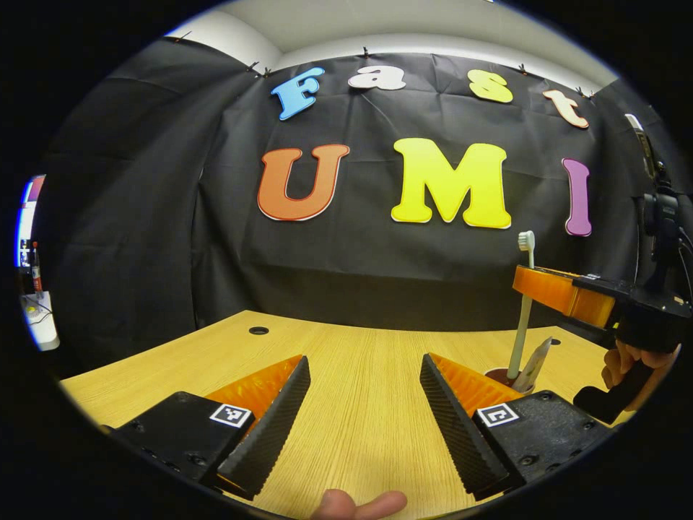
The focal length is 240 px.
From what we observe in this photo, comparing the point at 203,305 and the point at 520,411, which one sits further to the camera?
the point at 203,305

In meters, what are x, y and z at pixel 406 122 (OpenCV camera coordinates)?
(0.175, -0.500, 0.596)

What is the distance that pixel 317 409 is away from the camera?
0.285 meters

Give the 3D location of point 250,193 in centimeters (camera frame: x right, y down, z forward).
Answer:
(-31.0, -24.0, 66.3)

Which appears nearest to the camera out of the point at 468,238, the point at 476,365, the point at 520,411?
the point at 520,411

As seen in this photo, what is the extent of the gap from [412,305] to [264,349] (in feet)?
1.363

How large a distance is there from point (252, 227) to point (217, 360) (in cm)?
44.5

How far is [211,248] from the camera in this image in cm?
64.7

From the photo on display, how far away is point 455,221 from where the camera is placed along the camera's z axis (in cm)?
57.9

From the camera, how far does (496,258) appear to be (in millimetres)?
548

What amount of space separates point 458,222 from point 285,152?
0.583 meters

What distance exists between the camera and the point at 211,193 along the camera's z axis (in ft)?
2.019

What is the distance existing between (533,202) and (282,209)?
76.3cm

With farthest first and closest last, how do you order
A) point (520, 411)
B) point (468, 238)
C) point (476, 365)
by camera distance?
point (468, 238) > point (476, 365) > point (520, 411)

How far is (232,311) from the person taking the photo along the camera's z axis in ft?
2.227

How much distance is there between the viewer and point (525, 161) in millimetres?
512

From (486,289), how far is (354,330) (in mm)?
411

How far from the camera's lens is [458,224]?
1.897ft

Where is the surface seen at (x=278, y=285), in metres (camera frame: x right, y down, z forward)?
(-0.207, 0.086, 0.672)

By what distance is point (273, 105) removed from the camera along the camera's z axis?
66.7cm

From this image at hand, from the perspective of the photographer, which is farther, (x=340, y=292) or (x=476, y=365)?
(x=340, y=292)

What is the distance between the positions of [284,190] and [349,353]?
0.545m

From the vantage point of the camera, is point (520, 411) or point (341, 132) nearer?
point (520, 411)
